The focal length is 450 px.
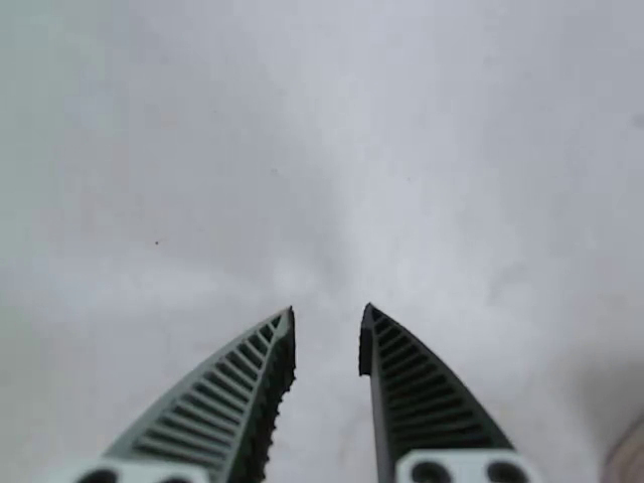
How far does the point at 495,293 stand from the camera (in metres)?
0.140

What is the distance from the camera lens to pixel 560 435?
0.151 meters

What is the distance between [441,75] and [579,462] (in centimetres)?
13.4

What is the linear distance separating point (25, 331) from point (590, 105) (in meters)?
0.176

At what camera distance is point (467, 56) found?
0.126 meters

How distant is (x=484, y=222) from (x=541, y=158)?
0.080 feet

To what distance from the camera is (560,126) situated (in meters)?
0.132

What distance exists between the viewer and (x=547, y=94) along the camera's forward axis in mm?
130

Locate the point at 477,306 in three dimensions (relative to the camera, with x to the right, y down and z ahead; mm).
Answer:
(48, 19, 140)

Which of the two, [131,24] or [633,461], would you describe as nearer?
[131,24]

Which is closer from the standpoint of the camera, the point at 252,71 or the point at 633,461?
the point at 252,71

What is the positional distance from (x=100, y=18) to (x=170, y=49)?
0.063 ft

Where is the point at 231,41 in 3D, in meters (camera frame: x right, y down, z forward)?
(-0.024, -0.054, 0.122)

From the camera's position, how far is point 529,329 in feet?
0.468

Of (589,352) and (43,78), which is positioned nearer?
(43,78)

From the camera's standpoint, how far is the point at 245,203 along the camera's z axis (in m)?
0.130

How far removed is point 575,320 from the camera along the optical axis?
0.469 feet

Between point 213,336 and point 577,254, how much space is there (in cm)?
11.3

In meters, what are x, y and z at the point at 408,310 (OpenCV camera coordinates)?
(0.026, 0.021, 0.139)

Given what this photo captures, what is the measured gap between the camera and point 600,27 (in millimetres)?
127

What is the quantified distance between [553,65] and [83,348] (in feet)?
0.520
